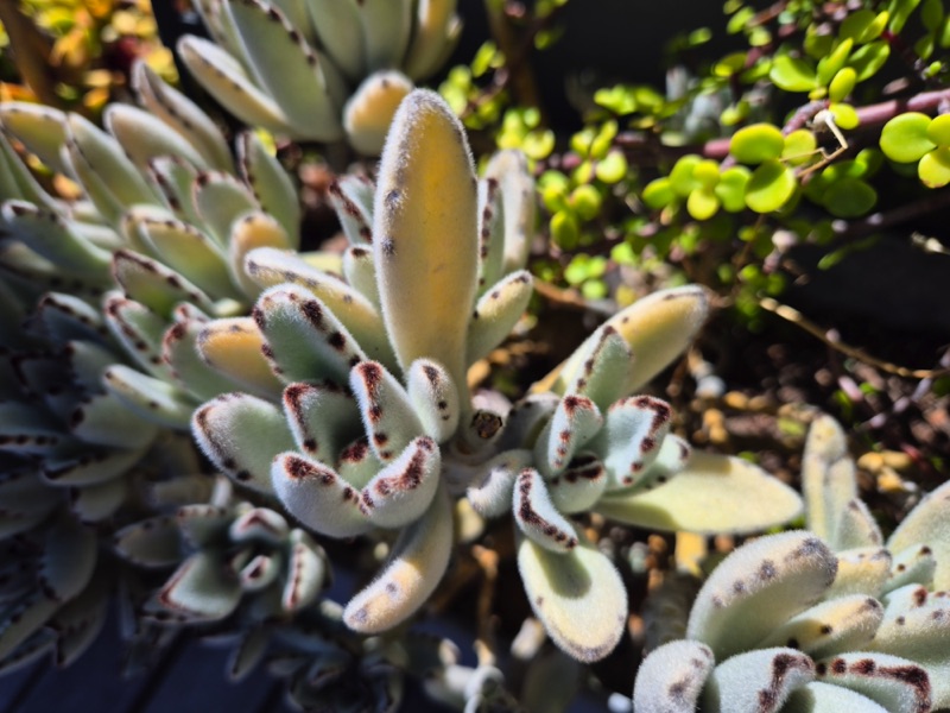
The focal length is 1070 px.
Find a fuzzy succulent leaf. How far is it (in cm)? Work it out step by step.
Location: (428, 235)
Edges: (424, 93), (463, 399)
Apparent span = sqrt((463 - 424)**2 + (399 - 93)**2) = 308 px
Actual span ~ 6.0 cm
Depth = focal length * actual span / apparent span = 1070 * 6.0 / 308 = 20.8 cm
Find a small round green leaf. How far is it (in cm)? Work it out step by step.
Location: (906, 137)
Edges: (886, 156), (929, 117)
Apparent span = sqrt((929 - 886)**2 + (156 - 117)**2) = 58 px
Actual span ~ 1.2 cm
Depth = focal length * actual span / apparent span = 1070 * 1.2 / 58 = 22.1 cm
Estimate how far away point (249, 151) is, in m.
0.281
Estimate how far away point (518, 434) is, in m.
0.243
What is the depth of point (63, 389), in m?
0.279
